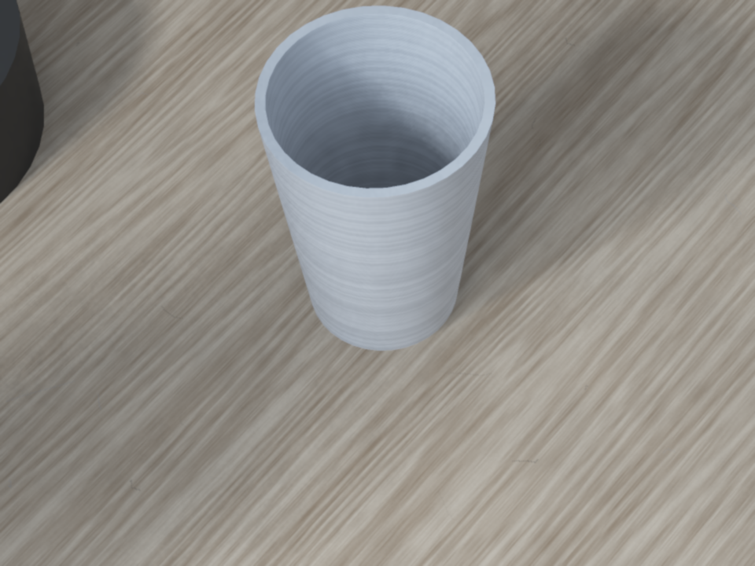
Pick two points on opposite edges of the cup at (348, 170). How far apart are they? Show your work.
True size ≈ 6.4 cm
Edges: (266, 154), (476, 197)
Apparent size = √((476 − 266)² + (197 − 154)²) = 214 px
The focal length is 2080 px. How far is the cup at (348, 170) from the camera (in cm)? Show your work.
Depth = focal length × true size / apparent size = 2080 × 6.4 / 214 = 62.2 cm
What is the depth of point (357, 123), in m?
0.64
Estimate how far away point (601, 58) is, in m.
0.72
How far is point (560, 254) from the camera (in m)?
0.68
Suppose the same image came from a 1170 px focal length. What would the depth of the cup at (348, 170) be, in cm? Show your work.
Depth = focal length × true size / apparent size = 1170 × 6.4 / 214 = 35.0 cm
